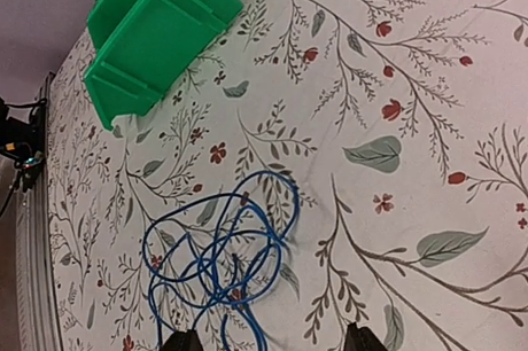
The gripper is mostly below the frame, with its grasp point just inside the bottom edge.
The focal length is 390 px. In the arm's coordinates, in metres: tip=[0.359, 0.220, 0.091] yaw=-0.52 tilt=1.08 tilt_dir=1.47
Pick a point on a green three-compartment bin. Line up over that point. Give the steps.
Green three-compartment bin: pixel (164, 5)
Where the gripper would land: (390, 336)
Offset right in the image: about -0.118 m
Offset up in the image: about 0.242 m
Image right, in the arm's axes = (cos(yaw), sin(yaw)) = (cos(-0.52), sin(-0.52)) = (0.868, -0.497)
Image up, in the arm's axes = (-sin(yaw), cos(yaw)) = (0.497, 0.868)
Move = offset right * image right + offset up * image up = -0.118 * (0.868, -0.497) + 0.242 * (0.497, 0.868) = (0.018, 0.269) m
Target = tip + move = (0.359, 0.220) + (0.018, 0.269) = (0.377, 0.489) m
Length of the move = sqrt(0.018^2 + 0.269^2) = 0.270 m
Lined up to begin with (within 0.02 m)? 0.270 >= 0.02, so no
